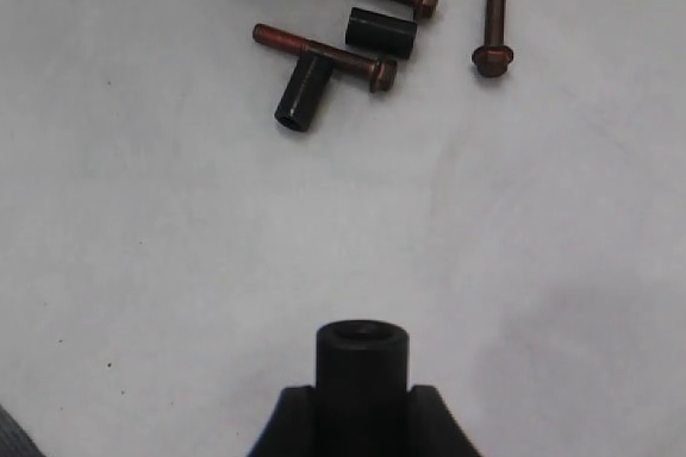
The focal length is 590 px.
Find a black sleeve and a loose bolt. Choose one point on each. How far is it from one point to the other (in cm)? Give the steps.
Black sleeve: at (361, 369), depth ≈ 10.4 cm
Loose bolt: at (324, 54), depth ≈ 28.5 cm
Gap across the image ≈ 11.7 cm
Depth gap = 28.5 − 10.4 = 18.1 cm
Distance = √(gap across the image² + depth gap²) = √(11.7² + 18.1²) = 21.6 cm
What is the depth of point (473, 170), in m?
0.292
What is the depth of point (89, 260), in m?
0.276
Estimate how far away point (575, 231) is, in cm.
29.1
